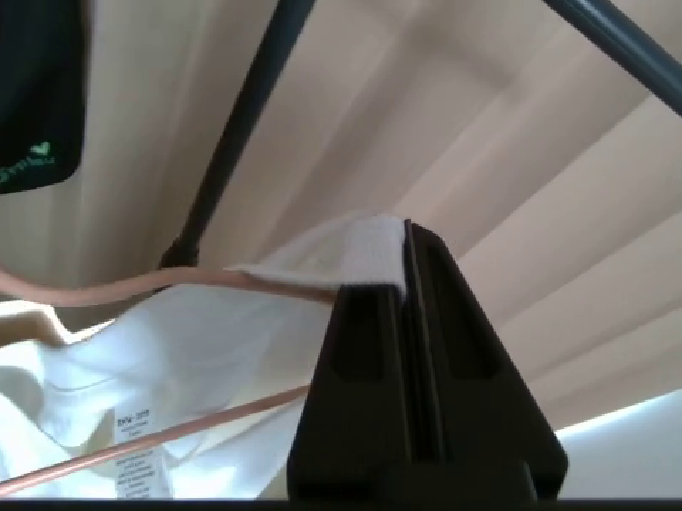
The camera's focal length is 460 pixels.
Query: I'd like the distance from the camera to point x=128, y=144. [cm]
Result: 74.9
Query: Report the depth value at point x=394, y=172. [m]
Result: 0.698
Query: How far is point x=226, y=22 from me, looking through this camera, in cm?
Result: 59.4
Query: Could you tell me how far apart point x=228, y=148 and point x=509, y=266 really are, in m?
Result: 0.584
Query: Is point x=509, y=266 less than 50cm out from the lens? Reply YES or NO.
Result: NO
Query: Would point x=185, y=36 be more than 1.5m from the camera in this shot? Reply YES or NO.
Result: NO
